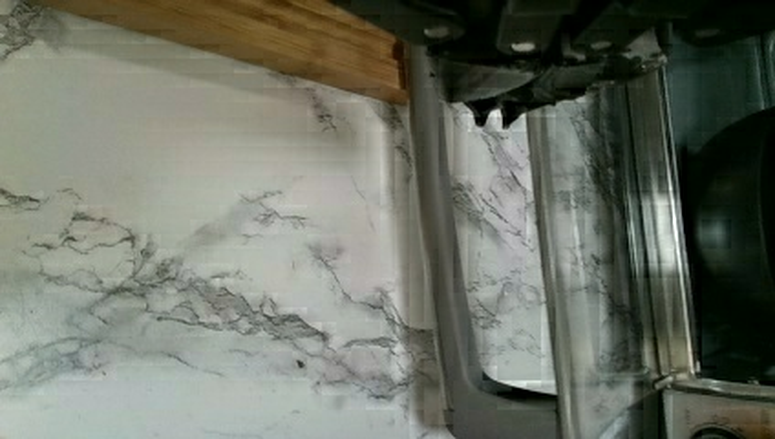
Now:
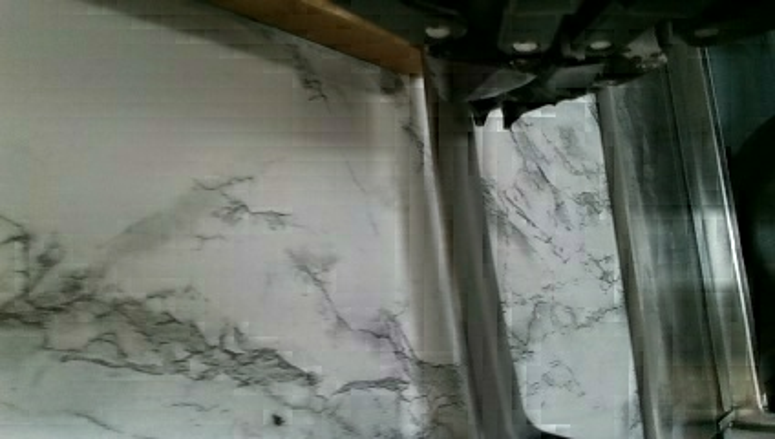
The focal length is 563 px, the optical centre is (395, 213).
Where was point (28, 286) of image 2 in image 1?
[135, 270]
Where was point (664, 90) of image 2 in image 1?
[625, 105]
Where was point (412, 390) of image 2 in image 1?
[399, 347]
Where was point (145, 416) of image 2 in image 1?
[210, 357]
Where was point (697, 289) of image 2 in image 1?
[642, 274]
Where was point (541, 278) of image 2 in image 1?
[510, 264]
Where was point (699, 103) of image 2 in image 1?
[652, 117]
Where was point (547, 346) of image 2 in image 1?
[512, 317]
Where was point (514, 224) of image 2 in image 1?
[488, 220]
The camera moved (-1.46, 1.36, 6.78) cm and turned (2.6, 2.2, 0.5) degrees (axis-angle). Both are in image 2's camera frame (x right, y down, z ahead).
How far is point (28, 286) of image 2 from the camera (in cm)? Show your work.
Same point in image 1: (135, 270)
Lens distortion: small
With the camera's turn undone = (135, 270) rotated by (-2.6, -2.2, -0.5) degrees = (107, 300)
Parallax in x = 107 - 28 = 79 px
Pixels from centre = 107 - 395 = -288 px
Depth = (focal length * move right - pixels from centre * move ahead) / parallax = (563 * (-1.46) - (-288) * 6.78) / 79 = (-821.98 - (-1952.64)) / 79 = 1130.66 / 79 = 14.3 cm
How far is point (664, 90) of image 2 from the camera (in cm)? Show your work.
Same point in image 1: (625, 105)
Lens distortion: small
With the camera's turn undone = (625, 105) rotated by (-2.6, -2.2, -0.5) degrees = (598, 131)
Parallax in x = 598 - 664 = -66 px
Pixels from centre = 598 - 395 = 203 px
Depth = (focal length * move right - pixels from centre * move ahead) / parallax = (563 * (-1.46) - 203 * 6.78) / (-66) = (-821.98 - 1376.34) / (-66) = -2198.32 / (-66) = 33.3 cm
